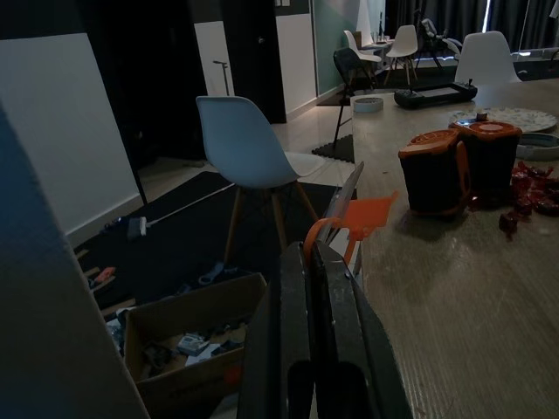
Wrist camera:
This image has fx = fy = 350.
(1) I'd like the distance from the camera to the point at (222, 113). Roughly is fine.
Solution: 112 cm
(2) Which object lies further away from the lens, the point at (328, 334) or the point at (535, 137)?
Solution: the point at (535, 137)
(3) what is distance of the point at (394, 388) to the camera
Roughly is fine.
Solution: 6 cm
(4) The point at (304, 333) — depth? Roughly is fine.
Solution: 7 cm
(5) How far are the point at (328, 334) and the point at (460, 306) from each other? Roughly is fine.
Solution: 27 cm
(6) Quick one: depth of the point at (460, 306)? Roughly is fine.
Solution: 30 cm
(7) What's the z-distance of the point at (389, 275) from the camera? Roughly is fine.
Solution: 34 cm
